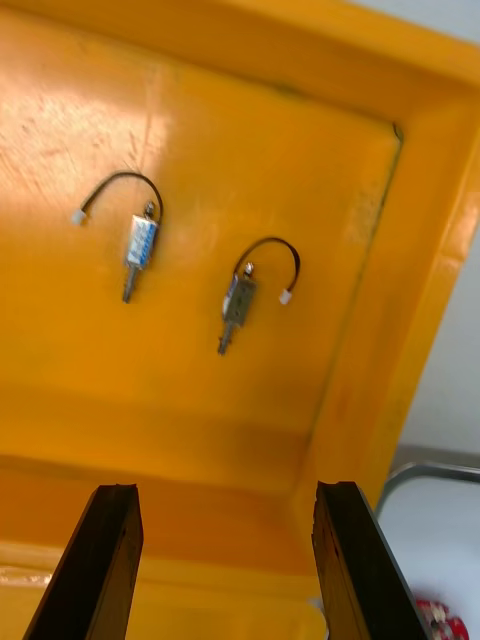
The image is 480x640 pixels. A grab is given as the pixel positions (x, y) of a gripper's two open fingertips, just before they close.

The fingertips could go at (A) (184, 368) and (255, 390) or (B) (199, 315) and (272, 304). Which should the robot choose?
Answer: B

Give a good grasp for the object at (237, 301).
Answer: [[203, 304], [257, 322]]

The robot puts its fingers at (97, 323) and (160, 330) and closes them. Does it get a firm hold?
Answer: No

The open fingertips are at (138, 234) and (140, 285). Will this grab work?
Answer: No

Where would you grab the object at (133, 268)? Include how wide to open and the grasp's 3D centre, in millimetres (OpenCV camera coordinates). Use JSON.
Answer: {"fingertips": [[110, 254], [166, 268]], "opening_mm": 35, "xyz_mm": [-57, -30, 242]}

